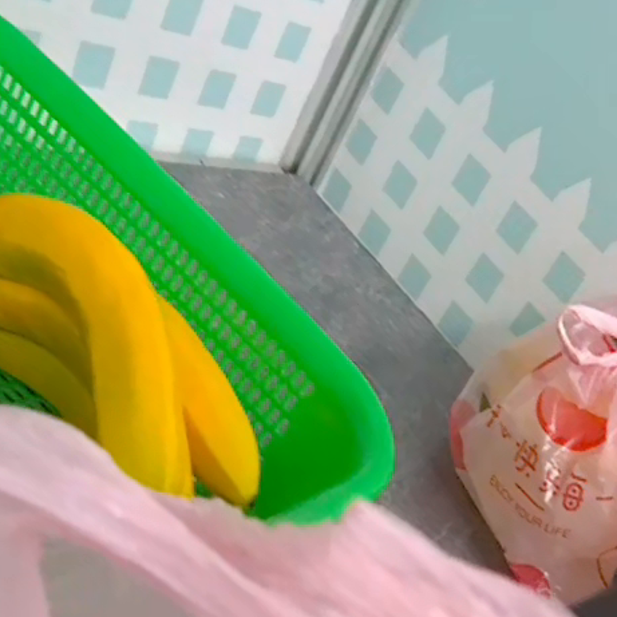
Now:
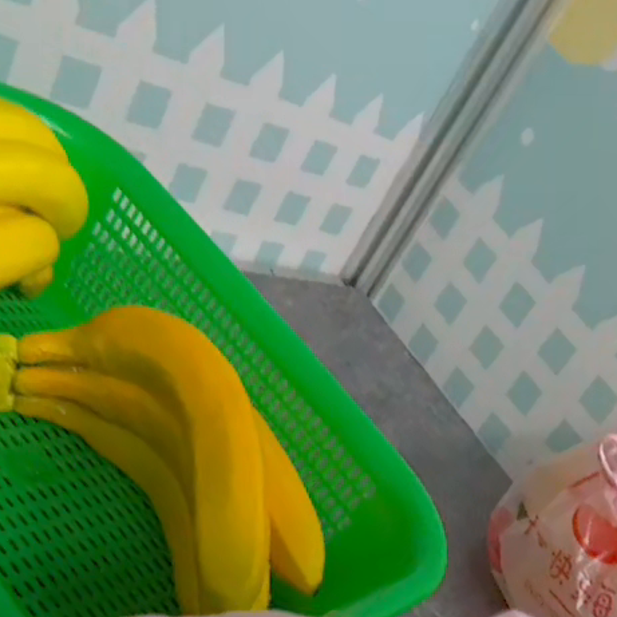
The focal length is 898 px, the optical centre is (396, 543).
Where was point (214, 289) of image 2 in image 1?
[118, 175]
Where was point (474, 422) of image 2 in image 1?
[433, 313]
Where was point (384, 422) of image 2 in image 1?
[333, 317]
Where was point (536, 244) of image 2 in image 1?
[487, 109]
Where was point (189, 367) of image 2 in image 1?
[80, 258]
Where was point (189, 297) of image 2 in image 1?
[91, 186]
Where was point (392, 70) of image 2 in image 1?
out of view
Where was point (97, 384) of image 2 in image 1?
out of view
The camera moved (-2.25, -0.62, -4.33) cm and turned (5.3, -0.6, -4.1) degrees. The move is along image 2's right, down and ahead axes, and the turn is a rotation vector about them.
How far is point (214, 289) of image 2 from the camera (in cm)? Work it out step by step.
Same point in image 1: (118, 175)
Lens distortion: small, but non-square pixels can throw off triangulation
Depth by eye ≈ 53.5 cm
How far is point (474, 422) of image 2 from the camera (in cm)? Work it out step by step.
Same point in image 1: (433, 313)
Lens distortion: small, but non-square pixels can throw off triangulation
Depth by eye ≈ 90.1 cm
